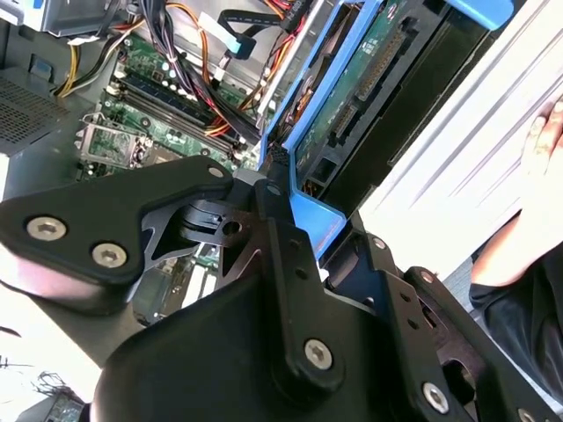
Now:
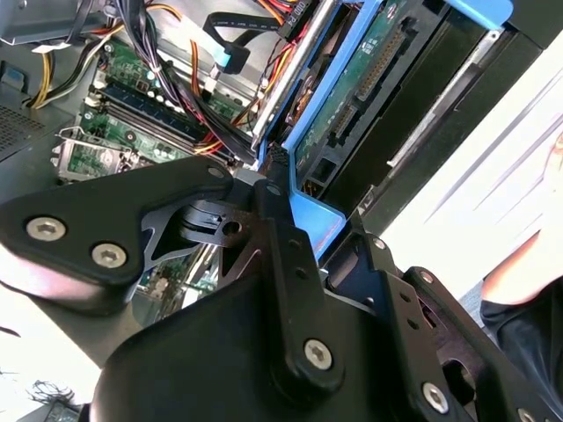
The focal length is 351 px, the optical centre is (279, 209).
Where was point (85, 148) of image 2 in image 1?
[104, 132]
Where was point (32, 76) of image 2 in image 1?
[58, 68]
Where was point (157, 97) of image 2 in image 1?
[170, 86]
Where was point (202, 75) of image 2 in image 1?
[211, 67]
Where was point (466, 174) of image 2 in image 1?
[450, 158]
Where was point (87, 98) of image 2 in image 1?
[108, 86]
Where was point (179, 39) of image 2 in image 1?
[190, 34]
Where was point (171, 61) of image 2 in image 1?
[184, 53]
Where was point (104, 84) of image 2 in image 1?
[124, 74]
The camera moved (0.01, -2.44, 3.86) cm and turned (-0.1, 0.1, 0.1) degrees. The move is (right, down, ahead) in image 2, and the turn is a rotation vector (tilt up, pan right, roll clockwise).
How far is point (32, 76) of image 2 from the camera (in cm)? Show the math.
Same point in image 1: (58, 68)
Lens distortion: small
With the camera's turn undone = (58, 68) rotated by (0.1, -0.1, -0.1) degrees = (57, 68)
Disparity in x = 57 - 32 = 25 px
Pixels from centre = 57 - 279 = -222 px
Depth = (focal length · move right - pixels from centre · move ahead) / disparity = (351 · 0.01 - (-222) · 3.86) / 25 = (3.51 - (-856.92)) / 25 = 860.43 / 25 = 34.4 cm
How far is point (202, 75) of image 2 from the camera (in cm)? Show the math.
Same point in image 1: (211, 67)
Lens distortion: small
With the camera's turn undone = (211, 67) rotated by (0.1, -0.1, -0.1) degrees = (210, 66)
Disparity in y = 66 - 75 = -9 px, too small to triangulate
Estimated depth ≈ 33.6 cm
